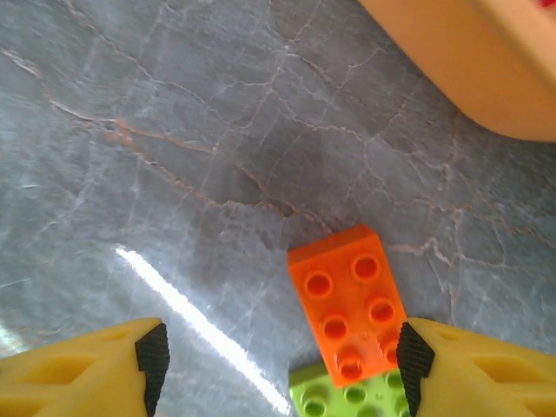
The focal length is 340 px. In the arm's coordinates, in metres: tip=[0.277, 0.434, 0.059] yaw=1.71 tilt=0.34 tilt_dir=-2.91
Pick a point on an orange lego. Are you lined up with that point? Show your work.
Orange lego: at (344, 284)
Going straight down, the gripper lands at: (285, 284)
Error right in the picture: about 0.019 m
Error up in the picture: about 0.006 m
Picture right, in the arm's axes = (cos(yaw), sin(yaw)) = (cos(1.71), sin(1.71)) = (-0.139, 0.990)
Picture up, in the arm's axes = (-sin(yaw), cos(yaw)) = (-0.990, -0.139)
Move = error right * picture right + error up * picture up = 0.019 * (-0.139, 0.990) + 0.006 * (-0.990, -0.139) = (-0.009, 0.018) m
Goal = tip + move = (0.277, 0.434) + (-0.009, 0.018) = (0.268, 0.452) m
Distance to move = sqrt((-0.009)^2 + 0.018^2) = 0.02012 m
Lined up (within 0.02 m)? 0.02012 >= 0.02, so no
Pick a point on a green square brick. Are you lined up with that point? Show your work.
Green square brick: at (379, 395)
Going straight down, the gripper lands at: (285, 284)
Error right in the picture: about 0.035 m
Error up in the picture: about -0.040 m
Picture right, in the arm's axes = (cos(yaw), sin(yaw)) = (cos(1.71), sin(1.71)) = (-0.139, 0.990)
Picture up, in the arm's axes = (-sin(yaw), cos(yaw)) = (-0.990, -0.139)
Move = error right * picture right + error up * picture up = 0.035 * (-0.139, 0.990) + (-0.040) * (-0.990, -0.139) = (0.035, 0.040) m
Goal = tip + move = (0.277, 0.434) + (0.035, 0.040) = (0.312, 0.474) m
Distance to move = sqrt(0.035^2 + 0.040^2) = 0.053 m
Lined up (within 0.02 m)? 0.053 >= 0.02, so no
